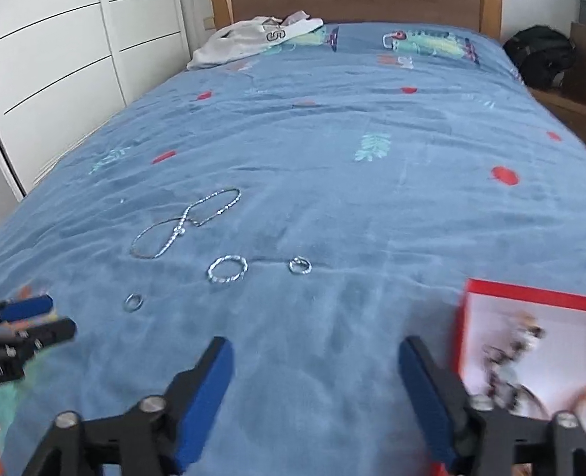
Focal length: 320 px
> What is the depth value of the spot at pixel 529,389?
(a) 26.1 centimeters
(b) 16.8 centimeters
(b) 16.8 centimeters
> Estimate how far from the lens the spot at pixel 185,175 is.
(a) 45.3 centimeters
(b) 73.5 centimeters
(a) 45.3 centimeters
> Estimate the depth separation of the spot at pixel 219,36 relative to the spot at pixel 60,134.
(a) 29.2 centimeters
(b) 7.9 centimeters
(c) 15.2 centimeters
(a) 29.2 centimeters
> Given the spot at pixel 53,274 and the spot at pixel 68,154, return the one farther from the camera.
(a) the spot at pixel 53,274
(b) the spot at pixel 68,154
(b) the spot at pixel 68,154
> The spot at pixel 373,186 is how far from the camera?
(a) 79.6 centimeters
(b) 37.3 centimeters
(b) 37.3 centimeters
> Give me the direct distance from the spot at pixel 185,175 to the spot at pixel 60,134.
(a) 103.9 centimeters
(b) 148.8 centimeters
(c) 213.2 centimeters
(a) 103.9 centimeters
